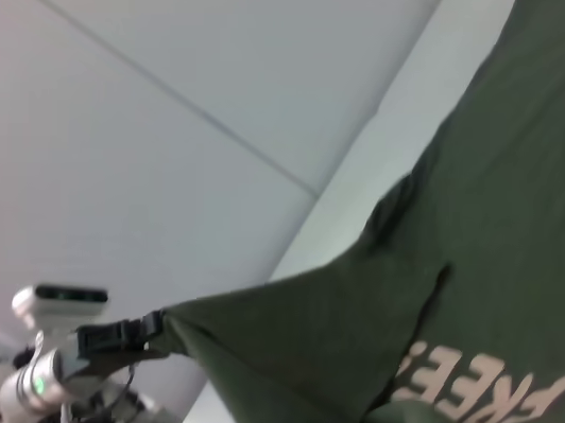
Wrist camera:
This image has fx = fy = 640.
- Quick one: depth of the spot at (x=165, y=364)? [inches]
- That's 36.8 in.
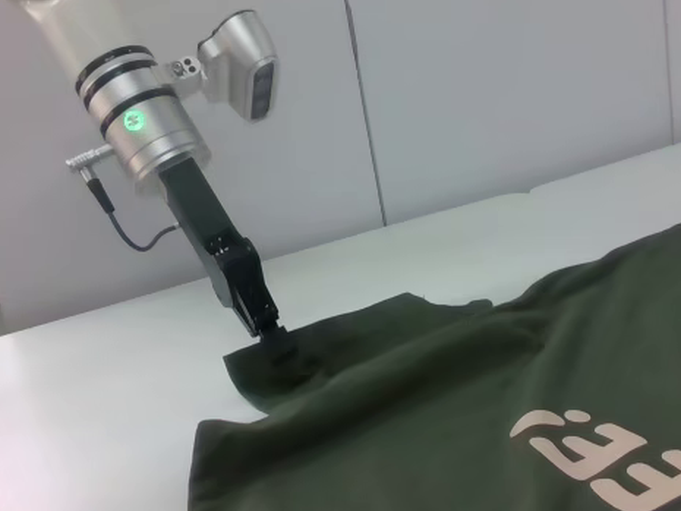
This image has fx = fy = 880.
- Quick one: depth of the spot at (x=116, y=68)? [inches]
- That's 22.4 in.
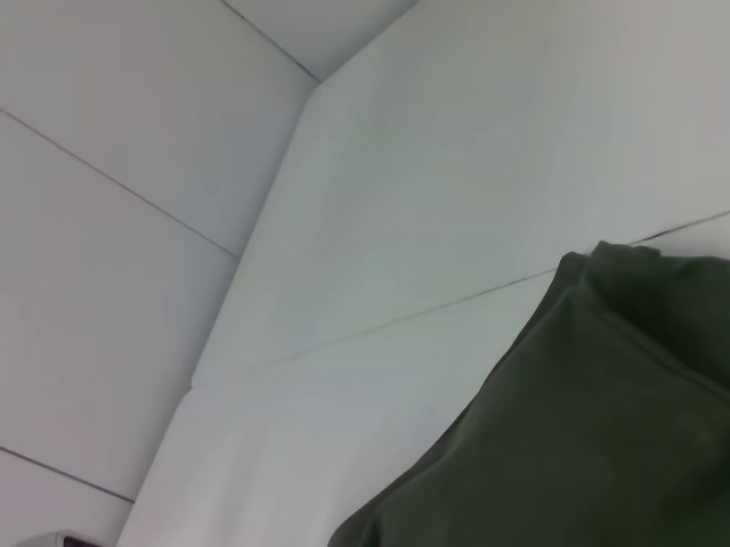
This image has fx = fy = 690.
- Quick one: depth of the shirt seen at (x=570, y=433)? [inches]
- That's 15.5 in.
